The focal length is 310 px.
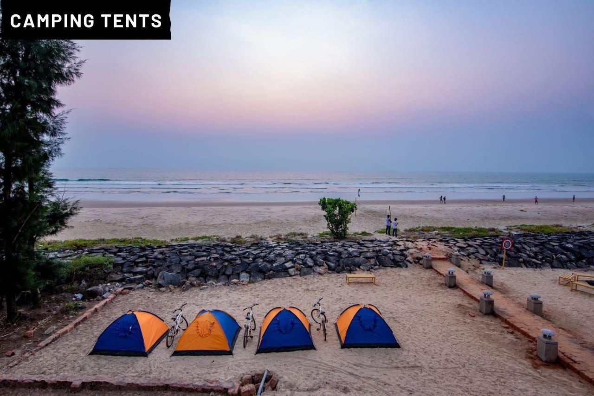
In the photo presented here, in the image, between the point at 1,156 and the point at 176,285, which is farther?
the point at 176,285

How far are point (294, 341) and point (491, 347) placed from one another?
17.0 feet

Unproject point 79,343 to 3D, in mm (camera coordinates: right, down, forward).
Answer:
(-5832, 3907, 8180)

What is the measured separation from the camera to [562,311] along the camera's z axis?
408 inches

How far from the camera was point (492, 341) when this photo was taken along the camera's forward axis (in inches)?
326

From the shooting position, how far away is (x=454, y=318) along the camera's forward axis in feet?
31.7

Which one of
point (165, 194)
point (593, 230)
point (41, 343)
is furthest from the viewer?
point (165, 194)

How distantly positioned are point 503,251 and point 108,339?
58.9 ft

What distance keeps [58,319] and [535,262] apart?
20582mm

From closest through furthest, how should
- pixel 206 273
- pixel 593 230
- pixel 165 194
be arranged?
pixel 206 273
pixel 593 230
pixel 165 194

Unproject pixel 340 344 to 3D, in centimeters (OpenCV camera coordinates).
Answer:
(116, 386, 805)

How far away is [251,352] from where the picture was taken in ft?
25.4

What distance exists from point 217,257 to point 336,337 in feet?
25.0

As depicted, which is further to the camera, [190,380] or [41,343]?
[41,343]

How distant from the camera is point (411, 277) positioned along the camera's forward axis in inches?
525

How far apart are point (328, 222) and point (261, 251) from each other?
651cm

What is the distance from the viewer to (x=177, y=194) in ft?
175

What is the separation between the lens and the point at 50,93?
8.94 meters

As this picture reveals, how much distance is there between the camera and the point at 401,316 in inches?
384

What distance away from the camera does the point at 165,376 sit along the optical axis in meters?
6.85

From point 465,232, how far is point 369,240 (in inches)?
330

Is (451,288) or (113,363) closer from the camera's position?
(113,363)

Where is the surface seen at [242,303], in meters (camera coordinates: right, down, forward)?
(-1.94, 3.75, 10.80)
